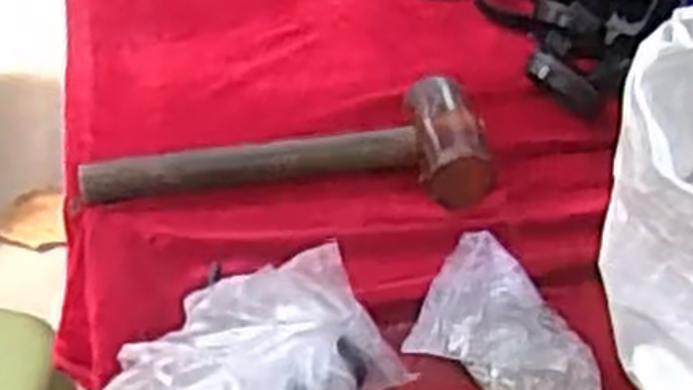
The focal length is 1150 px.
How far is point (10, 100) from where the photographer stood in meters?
2.04

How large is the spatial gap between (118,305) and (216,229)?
0.308 feet

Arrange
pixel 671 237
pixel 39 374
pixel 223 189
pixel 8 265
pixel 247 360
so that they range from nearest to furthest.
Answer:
pixel 247 360 < pixel 671 237 < pixel 223 189 < pixel 39 374 < pixel 8 265

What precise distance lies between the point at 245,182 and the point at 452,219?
152mm

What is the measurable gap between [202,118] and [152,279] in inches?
8.25

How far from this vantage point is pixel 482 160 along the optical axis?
0.84 meters

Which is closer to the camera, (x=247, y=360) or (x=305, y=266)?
(x=247, y=360)

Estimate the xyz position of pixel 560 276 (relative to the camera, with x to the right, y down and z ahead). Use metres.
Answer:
(0.148, 0.056, 0.785)

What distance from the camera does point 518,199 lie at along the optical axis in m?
0.84

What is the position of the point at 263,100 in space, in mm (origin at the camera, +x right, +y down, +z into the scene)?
(-68, -78, 950)

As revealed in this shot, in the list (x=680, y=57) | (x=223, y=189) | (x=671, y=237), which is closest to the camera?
(x=671, y=237)

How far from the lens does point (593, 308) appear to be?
770 millimetres

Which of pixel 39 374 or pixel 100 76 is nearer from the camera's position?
pixel 100 76

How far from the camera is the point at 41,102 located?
79.76 inches

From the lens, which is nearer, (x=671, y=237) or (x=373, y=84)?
(x=671, y=237)

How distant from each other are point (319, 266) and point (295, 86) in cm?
34.5

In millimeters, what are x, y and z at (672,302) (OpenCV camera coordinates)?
(193, 64, 670)

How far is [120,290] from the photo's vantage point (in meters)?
0.77

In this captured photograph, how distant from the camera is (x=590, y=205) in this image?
84.7 cm

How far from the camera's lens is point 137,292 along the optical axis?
0.77 metres

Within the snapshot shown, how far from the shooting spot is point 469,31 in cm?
102.5

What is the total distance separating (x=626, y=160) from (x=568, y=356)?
5.05 inches

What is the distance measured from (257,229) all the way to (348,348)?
186mm
